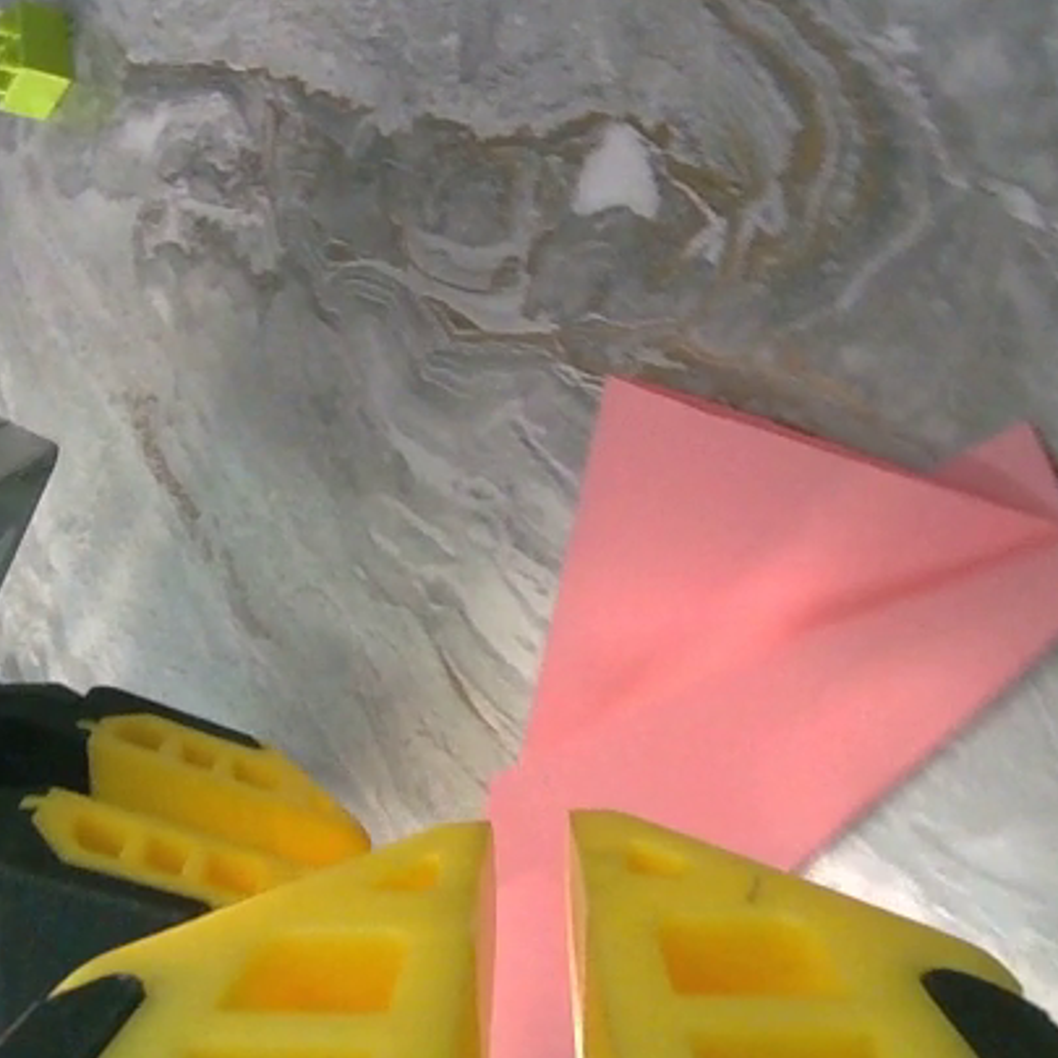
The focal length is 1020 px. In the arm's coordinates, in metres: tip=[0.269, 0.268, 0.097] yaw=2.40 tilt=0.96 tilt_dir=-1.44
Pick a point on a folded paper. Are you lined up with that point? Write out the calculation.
Folded paper: pixel (805, 638)
Going straight down, the gripper lands at: (942, 756)
Gap right in the image ~ -0.021 m
Gap up in the image ~ 0.016 m
Image right, in the arm's axes = (cos(yaw), sin(yaw)) = (cos(2.40), sin(2.40)) = (-0.737, 0.675)
Image up, in the arm's axes = (-sin(yaw), cos(yaw)) = (-0.675, -0.737)
Move = gap right * image right + gap up * image up = -0.021 * (-0.737, 0.675) + 0.016 * (-0.675, -0.737) = (0.005, -0.026) m
Target = tip + move = (0.269, 0.268) + (0.005, -0.026) = (0.274, 0.242) m
Distance to move = sqrt(0.005**2 + (-0.026)**2) = 0.026 m
Lined up (within 0.02 m)? 0.026 >= 0.02, so no
